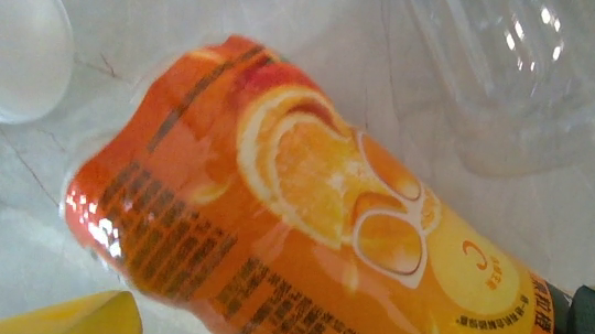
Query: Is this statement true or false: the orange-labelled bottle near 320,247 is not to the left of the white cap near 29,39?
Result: True
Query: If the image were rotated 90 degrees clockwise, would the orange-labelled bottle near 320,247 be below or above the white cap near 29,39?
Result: Below
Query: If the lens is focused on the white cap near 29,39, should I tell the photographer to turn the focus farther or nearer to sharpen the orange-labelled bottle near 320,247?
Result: Nearer
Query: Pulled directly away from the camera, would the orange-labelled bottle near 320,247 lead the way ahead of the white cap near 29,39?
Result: No
